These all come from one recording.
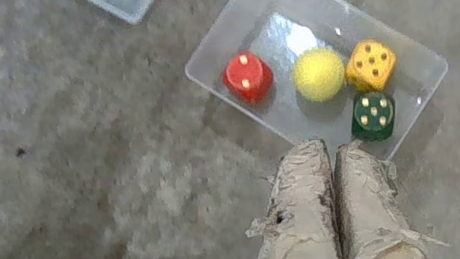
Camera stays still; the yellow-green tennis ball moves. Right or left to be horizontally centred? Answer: left
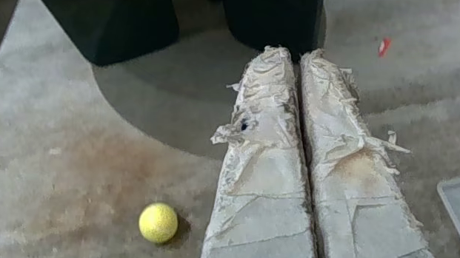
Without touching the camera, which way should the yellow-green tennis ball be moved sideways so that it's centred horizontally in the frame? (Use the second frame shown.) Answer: right
